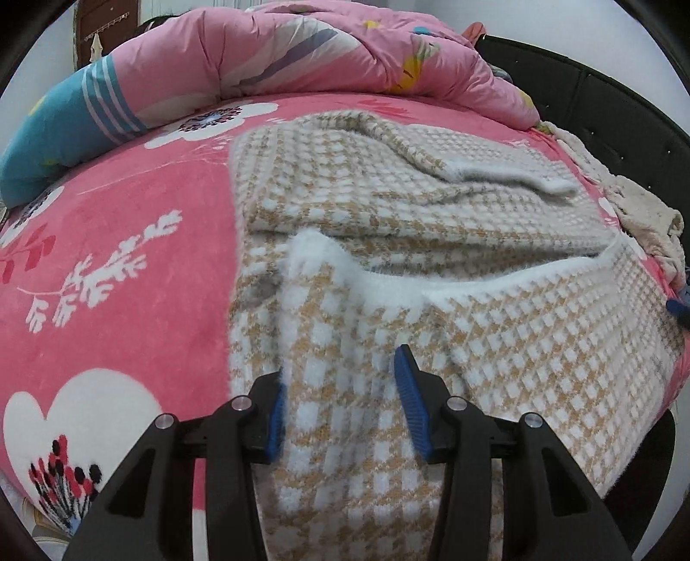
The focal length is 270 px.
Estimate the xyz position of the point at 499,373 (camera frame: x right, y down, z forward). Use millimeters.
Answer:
(75, 40, 109)

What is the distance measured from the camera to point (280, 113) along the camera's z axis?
372mm

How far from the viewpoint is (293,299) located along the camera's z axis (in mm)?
102

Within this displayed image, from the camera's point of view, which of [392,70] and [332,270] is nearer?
[332,270]

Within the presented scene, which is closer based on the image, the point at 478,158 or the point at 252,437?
the point at 252,437

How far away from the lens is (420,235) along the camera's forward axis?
0.141 m

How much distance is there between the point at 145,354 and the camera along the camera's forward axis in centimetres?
11.0

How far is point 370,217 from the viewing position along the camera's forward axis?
0.137 meters

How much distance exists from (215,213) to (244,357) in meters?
0.128

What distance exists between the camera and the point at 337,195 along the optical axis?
0.472ft

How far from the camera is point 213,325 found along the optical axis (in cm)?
12.6

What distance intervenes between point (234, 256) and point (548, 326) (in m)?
0.192

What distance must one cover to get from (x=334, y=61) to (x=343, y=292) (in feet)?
1.964

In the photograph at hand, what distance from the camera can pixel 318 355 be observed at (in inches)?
3.61

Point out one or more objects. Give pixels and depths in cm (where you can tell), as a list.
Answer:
- dark headboard [595, 99]
- piled quilt [302, 48]
- cream knitted cloth [638, 216]
- fuzzy white hem band [388, 285]
- houndstooth sweater [431, 242]: 14.5 cm
- pink floral bedspread [130, 268]: 14.3 cm

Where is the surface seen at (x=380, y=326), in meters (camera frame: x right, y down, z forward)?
(0.016, 0.016, 0.116)

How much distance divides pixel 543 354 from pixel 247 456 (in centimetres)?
14.3

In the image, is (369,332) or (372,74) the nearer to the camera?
(369,332)
